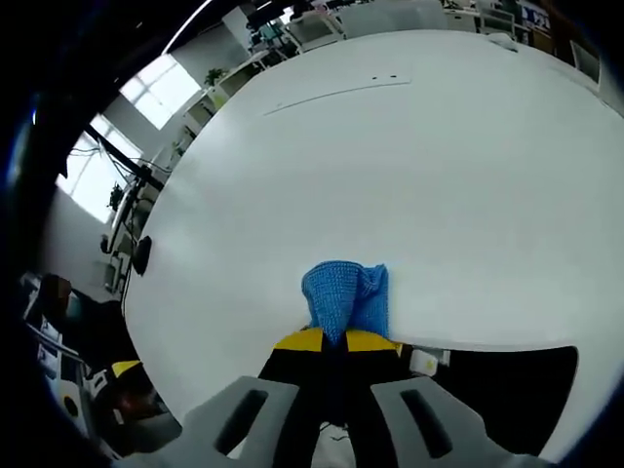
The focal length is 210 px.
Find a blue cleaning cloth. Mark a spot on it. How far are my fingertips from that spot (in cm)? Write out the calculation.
Where the fingertips would meet: pixel (340, 320), depth: about 12.8 cm
Blue cleaning cloth: pixel (345, 292), depth: about 10.2 cm
Forward = object depth - fingertip depth = 10.2 - 12.8 = -2.6 cm
Right of the fingertips: about 0.0 cm
Down from the fingertips: about -2.6 cm
Total distance = sqrt(forward^2 + right^2 + down^2) = sqrt((-2.6)^2 + 0.0^2 + (-2.6)^2) = 3.7 cm
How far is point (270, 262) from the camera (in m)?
0.191
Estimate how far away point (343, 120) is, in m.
0.251
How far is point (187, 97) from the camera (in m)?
2.982
